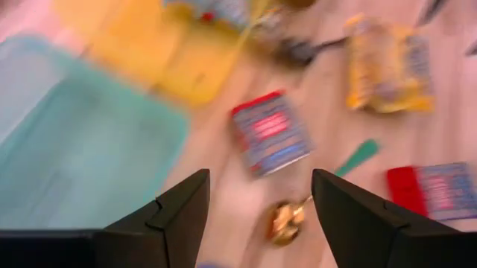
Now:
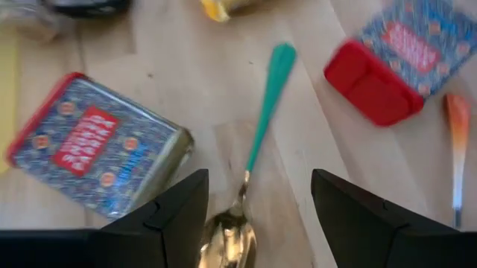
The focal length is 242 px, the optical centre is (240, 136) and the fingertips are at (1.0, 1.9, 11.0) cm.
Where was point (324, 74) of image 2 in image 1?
[387, 171]
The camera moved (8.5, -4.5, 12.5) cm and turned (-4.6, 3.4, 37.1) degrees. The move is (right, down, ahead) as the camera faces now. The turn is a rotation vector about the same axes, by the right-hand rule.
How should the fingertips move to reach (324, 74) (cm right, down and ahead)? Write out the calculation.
Same point in image 1: (387, 171)
Lens distortion: small
With the camera's turn undone = (387, 171) rotated by (4.6, -3.4, -37.1) degrees = (355, 63)
Disparity in x = 355 - 324 = 31 px
Pixels from centre = 355 - 240 = 115 px
Depth = (focal length * move right - pixels from centre * move ahead) / disparity = (242 * 8.5 - 115 * 12.5) / 31 = (2057 - 1437.5) / 31 = 619.5 / 31 = 20.0 cm
Right of the camera = (x - centre x) * depth / focal length = (324 - 240) * 20.0 / 242 = 6.9 cm
Down from the camera = (y - centre y) * depth / focal length = (74 - 136) * 20.0 / 242 = -5.1 cm
Offset = (right, down, depth) - fingertips = (6.9, -5.1, 20.0) - (1.0, 1.9, 11.0) = (5.9, -7.0, 9.0) cm
Between the fingers? no
